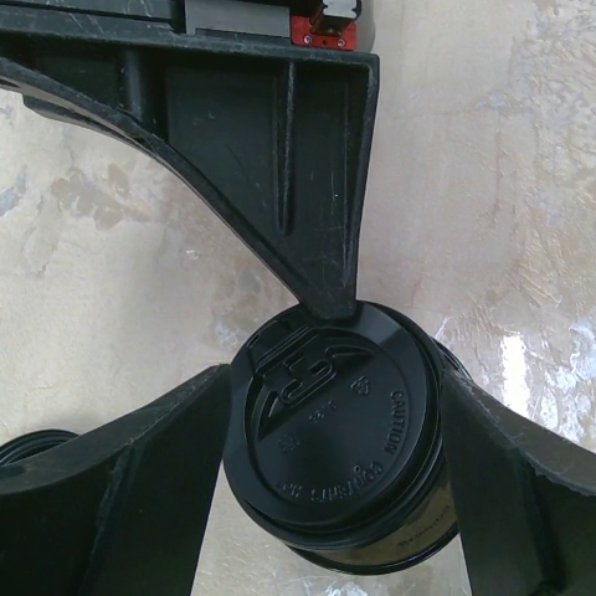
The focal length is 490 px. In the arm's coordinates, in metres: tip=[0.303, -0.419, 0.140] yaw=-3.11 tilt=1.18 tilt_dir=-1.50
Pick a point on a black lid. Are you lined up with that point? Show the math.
Black lid: pixel (334, 428)
Going straight down, the gripper lands at: (341, 390)
Offset right in the image ≈ -0.001 m
Offset up in the image ≈ -0.013 m
Image right, in the arm's axes = (cos(yaw), sin(yaw)) = (cos(-3.11), sin(-3.11)) = (-1.000, -0.032)
Image up, in the arm's axes = (-sin(yaw), cos(yaw)) = (0.032, -1.000)
Move = offset right · image right + offset up · image up = -0.001 · (-1.000, -0.032) + (-0.013) · (0.032, -1.000) = (0.001, 0.013) m
New position = tip + move = (0.303, -0.419) + (0.001, 0.013) = (0.304, -0.406) m
Distance to move = √(0.001² + 0.013²) = 0.013 m
Lined up (within 0.02 m)? 0.013 < 0.02, so yes
